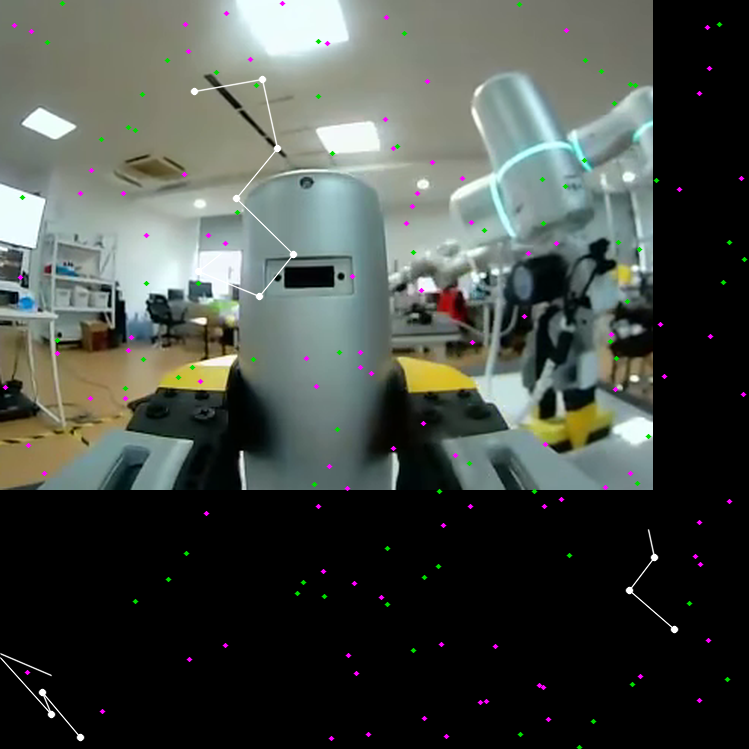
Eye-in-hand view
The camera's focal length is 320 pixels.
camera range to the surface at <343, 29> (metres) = 1.75
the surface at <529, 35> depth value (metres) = 1.64
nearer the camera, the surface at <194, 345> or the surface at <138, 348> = surface at <138, 348>
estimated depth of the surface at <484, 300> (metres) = 4.10
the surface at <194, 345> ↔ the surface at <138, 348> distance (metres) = 0.97
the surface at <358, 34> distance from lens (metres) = 1.89
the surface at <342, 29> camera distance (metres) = 1.74
